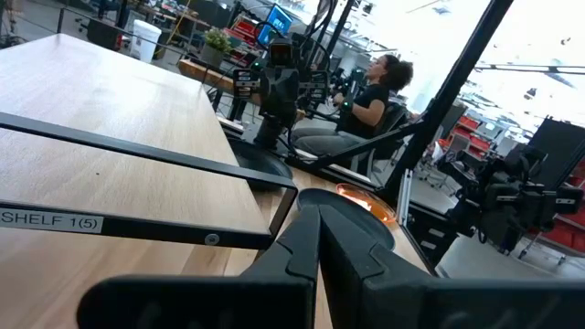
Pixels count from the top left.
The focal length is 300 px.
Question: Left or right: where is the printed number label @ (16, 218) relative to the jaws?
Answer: left

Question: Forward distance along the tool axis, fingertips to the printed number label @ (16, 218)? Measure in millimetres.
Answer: 8

